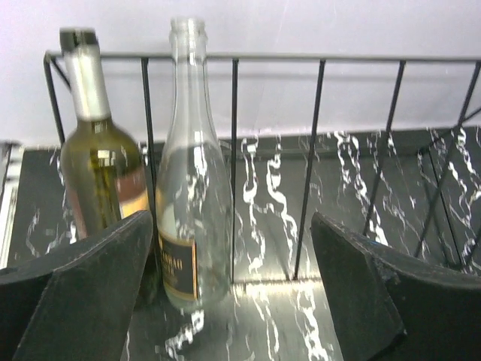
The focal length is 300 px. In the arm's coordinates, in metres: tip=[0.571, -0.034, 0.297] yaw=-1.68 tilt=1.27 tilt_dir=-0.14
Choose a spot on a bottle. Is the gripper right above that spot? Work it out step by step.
Bottle: pixel (192, 189)
Spot straight below the gripper: (216, 267)
Offset right in the image ~ -0.027 m
Offset up in the image ~ 0.063 m
Image right, in the arm's axes = (cos(yaw), sin(yaw)) = (cos(-1.68), sin(-1.68)) = (-0.109, -0.994)
Image up, in the arm's axes = (-sin(yaw), cos(yaw)) = (0.994, -0.109)
Move = offset right * image right + offset up * image up = -0.027 * (-0.109, -0.994) + 0.063 * (0.994, -0.109) = (0.066, 0.020) m
Target = tip + move = (0.571, -0.034) + (0.066, 0.020) = (0.637, -0.014) m
Distance to move = sqrt(0.066**2 + 0.020**2) = 0.069 m
Lined up (within 0.02 m)? 0.069 >= 0.02, so no
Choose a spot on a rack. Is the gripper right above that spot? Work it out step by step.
Rack: pixel (301, 56)
Spot straight below the gripper: (216, 267)
Offset right in the image ~ 0.086 m
Offset up in the image ~ 0.218 m
Image right, in the arm's axes = (cos(yaw), sin(yaw)) = (cos(-1.68), sin(-1.68)) = (-0.109, -0.994)
Image up, in the arm's axes = (-sin(yaw), cos(yaw)) = (0.994, -0.109)
Move = offset right * image right + offset up * image up = 0.086 * (-0.109, -0.994) + 0.218 * (0.994, -0.109) = (0.207, -0.109) m
Target = tip + move = (0.571, -0.034) + (0.207, -0.109) = (0.778, -0.143) m
Distance to move = sqrt(0.207**2 + (-0.109)**2) = 0.234 m
Lined up (within 0.02 m)? 0.234 >= 0.02, so no
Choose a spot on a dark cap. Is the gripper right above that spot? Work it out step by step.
Dark cap: pixel (72, 37)
Spot straight below the gripper: (216, 267)
Offset right in the image ~ -0.123 m
Offset up in the image ~ 0.152 m
Image right, in the arm's axes = (cos(yaw), sin(yaw)) = (cos(-1.68), sin(-1.68)) = (-0.109, -0.994)
Image up, in the arm's axes = (-sin(yaw), cos(yaw)) = (0.994, -0.109)
Move = offset right * image right + offset up * image up = -0.123 * (-0.109, -0.994) + 0.152 * (0.994, -0.109) = (0.164, 0.106) m
Target = tip + move = (0.571, -0.034) + (0.164, 0.106) = (0.735, 0.072) m
Distance to move = sqrt(0.164**2 + 0.106**2) = 0.195 m
Lined up (within 0.02 m)? 0.195 >= 0.02, so no
